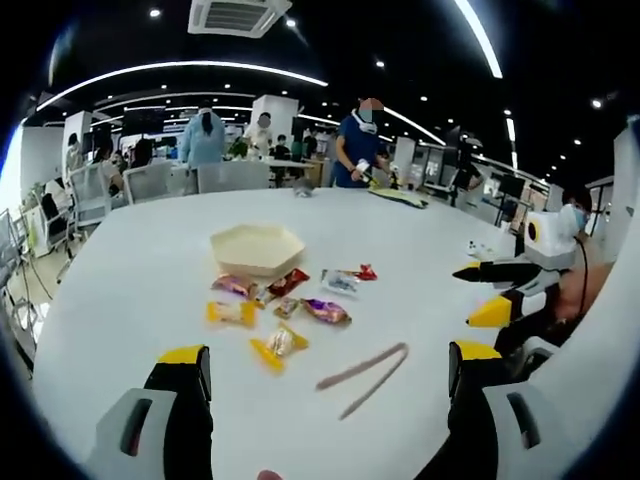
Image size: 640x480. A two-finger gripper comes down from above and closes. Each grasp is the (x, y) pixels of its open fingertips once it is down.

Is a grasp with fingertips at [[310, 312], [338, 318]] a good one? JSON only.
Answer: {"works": false, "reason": "too_narrow"}

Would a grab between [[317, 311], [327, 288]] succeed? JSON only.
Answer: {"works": false, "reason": "finger_hits_object"}

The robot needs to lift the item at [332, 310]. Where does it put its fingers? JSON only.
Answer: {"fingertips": [[295, 308], [352, 321]]}

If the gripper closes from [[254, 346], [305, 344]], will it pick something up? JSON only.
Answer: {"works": false, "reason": "finger_hits_object"}

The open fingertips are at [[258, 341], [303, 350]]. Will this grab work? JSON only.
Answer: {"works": false, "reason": "slips"}

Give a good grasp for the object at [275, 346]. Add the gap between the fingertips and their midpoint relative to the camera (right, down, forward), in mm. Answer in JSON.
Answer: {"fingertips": [[265, 335], [296, 356]], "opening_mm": 54, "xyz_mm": [-58, 128, 250]}

